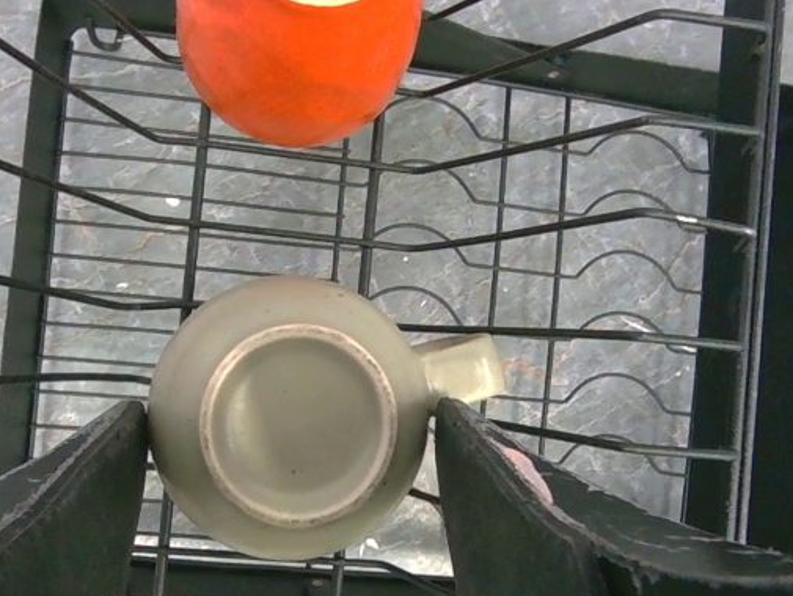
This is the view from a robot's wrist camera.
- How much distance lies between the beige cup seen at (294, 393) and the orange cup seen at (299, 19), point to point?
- Close to 7.6 centimeters.
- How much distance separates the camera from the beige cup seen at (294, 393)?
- 13.0 centimeters from the camera.
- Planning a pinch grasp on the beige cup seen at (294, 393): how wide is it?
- About 5.6 centimeters, judging by the image.
